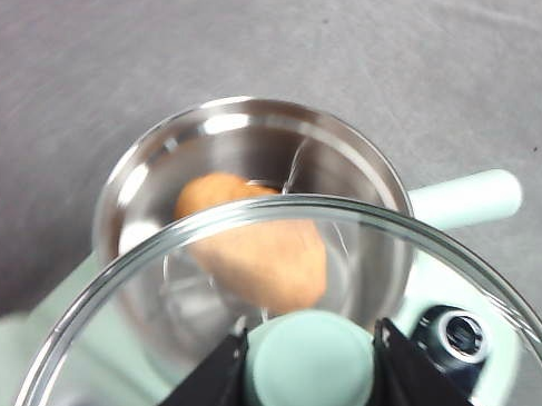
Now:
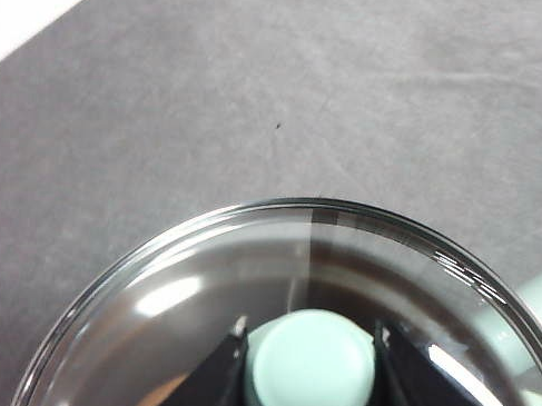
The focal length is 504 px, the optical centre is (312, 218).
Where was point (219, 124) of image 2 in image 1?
[276, 7]
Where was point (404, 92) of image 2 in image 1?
[442, 18]
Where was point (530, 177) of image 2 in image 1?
[521, 117]
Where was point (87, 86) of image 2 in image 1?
out of view
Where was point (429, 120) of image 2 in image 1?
[454, 48]
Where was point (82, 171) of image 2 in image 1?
[157, 21]
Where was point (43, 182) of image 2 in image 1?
[125, 23]
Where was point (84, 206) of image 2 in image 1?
[154, 50]
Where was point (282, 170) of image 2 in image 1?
[318, 61]
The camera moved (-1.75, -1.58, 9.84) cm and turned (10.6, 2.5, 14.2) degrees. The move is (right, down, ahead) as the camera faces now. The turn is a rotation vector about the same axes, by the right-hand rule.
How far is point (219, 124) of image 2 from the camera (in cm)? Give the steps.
In image 1: (276, 7)
Lens distortion: small
Corrected for the turn = (276, 7) rotated by (-10.6, -2.5, -14.2) degrees = (219, 125)
Disparity in y = 125 - 124 = 1 px, too small to triangulate
Depth ~ 45.1 cm
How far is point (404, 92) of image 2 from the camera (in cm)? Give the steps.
In image 1: (442, 18)
Lens distortion: small
Corrected for the turn = (442, 18) rotated by (-10.6, -2.5, -14.2) degrees = (374, 99)
Disparity in x = 374 - 404 = -30 px
Pixels from centre = 374 - 312 = 62 px
Depth = (focal length * move right - pixels from centre * move ahead) / disparity = (504 * (-1.75) - 62 * 9.84) / (-30) = (-882 - 610.08) / (-30) = -1492.08 / (-30) = 49.7 cm
